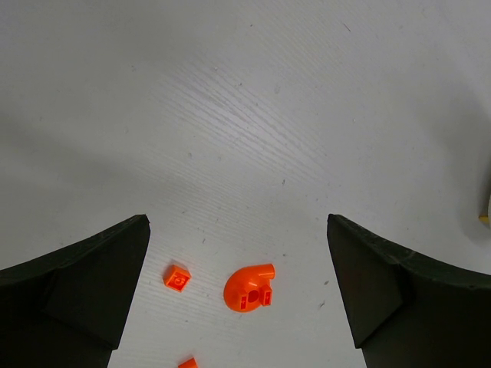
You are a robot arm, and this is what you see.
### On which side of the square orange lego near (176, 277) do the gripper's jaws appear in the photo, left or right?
right

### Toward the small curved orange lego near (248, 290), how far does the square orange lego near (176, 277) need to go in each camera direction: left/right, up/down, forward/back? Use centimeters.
5.8 to the right, then 1.9 down, then 2.5 forward

